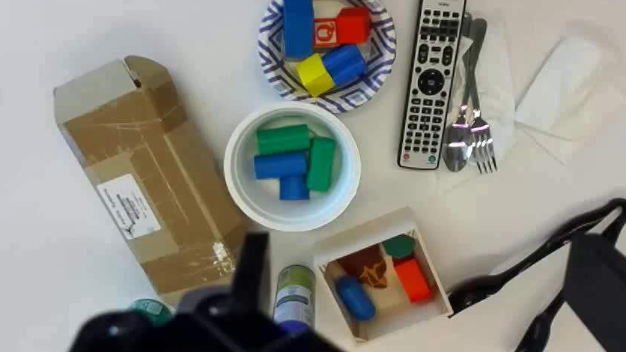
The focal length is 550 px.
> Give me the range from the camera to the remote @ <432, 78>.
Roughly 25.4 in from the viewpoint.
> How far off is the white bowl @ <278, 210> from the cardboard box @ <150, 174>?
Roughly 6.1 in in a straight line.
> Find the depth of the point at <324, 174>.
26.1 in or so.
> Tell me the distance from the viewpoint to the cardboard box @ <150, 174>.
Looks like 24.2 in.
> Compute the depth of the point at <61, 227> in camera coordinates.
28.2 in, roughly.
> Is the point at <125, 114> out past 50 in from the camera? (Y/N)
N.
